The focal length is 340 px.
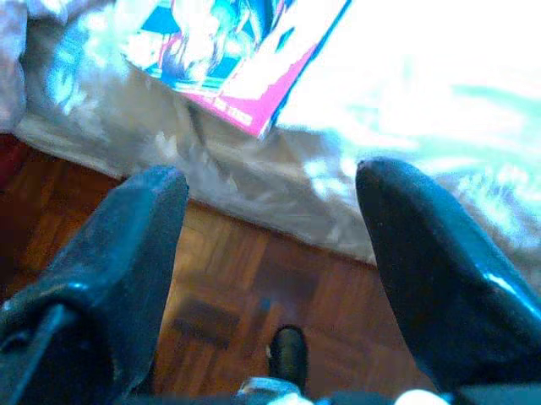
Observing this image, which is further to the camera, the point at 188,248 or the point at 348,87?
the point at 188,248

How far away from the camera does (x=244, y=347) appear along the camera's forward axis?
0.681 meters

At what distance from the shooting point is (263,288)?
69.5 centimetres

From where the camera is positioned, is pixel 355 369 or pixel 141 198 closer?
pixel 141 198

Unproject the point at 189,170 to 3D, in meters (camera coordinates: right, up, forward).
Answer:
(-0.087, 0.033, 0.375)

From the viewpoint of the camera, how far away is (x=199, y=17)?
31.1cm

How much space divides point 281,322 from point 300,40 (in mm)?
541

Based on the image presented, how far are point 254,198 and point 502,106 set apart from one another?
26.1 cm

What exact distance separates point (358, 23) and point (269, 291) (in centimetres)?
52.0

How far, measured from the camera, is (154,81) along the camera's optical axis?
0.318m

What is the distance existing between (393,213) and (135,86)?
1.028 feet

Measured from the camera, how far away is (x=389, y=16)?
1.051 ft

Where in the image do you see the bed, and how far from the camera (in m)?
(439,152), 0.301 m

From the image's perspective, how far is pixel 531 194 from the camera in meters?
0.295

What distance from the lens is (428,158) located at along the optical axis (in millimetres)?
302

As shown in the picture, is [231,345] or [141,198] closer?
[141,198]

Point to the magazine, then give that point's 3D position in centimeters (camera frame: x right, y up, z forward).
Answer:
(232,51), at (-3.3, 13.4, 30.7)

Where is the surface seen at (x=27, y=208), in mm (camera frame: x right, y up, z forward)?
(-587, -21, 831)

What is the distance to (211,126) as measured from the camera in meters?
0.324
